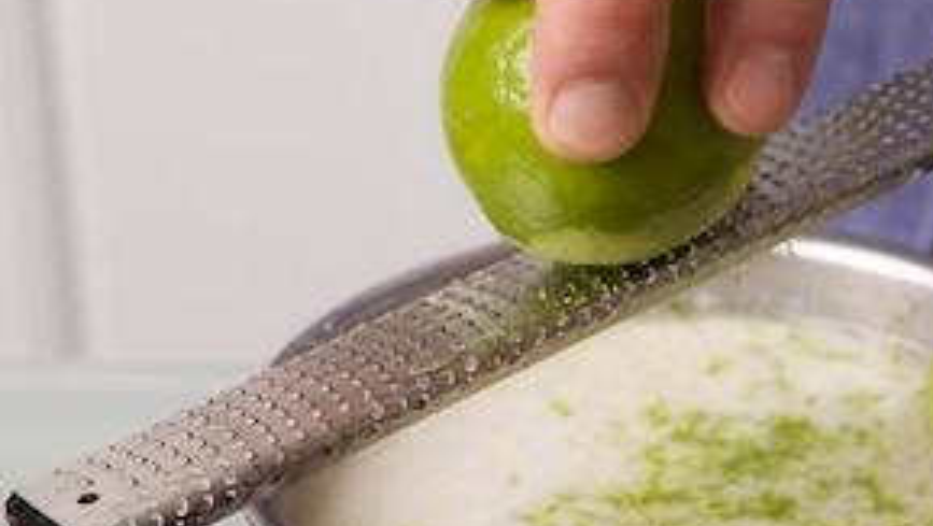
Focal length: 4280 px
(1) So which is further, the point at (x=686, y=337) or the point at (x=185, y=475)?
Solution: point at (x=686, y=337)
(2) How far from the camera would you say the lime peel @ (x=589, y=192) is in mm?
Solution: 738
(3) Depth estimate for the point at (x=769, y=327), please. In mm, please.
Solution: 860
